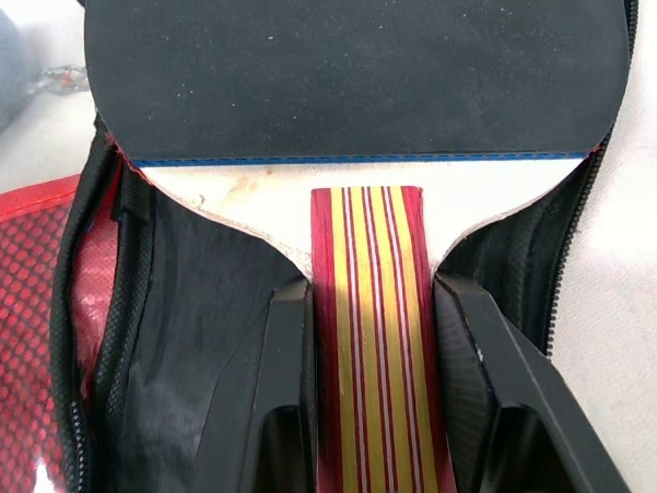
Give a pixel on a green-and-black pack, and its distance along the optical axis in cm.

Green-and-black pack not found.

Where in the image can you see the table tennis paddle?

[354, 72]

Are the camera and pixel [350, 98] separated by more than 23 cm? (yes/no)

No.

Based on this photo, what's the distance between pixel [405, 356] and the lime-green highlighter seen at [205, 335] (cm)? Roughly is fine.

Not found.

How much distance separates the camera from pixel [224, 8] (cm)? Roughly is fine.

11

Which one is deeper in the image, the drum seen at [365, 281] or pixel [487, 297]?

Not in this picture.

